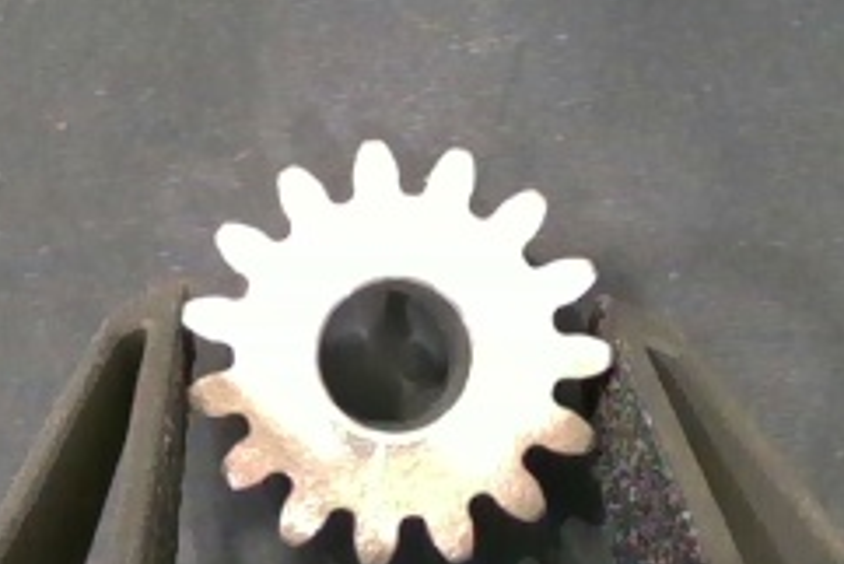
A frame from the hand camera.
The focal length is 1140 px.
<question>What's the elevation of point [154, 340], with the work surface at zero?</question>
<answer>~2.8cm</answer>
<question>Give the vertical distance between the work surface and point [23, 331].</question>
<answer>~0.0cm</answer>
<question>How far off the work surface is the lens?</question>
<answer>~13.7cm</answer>
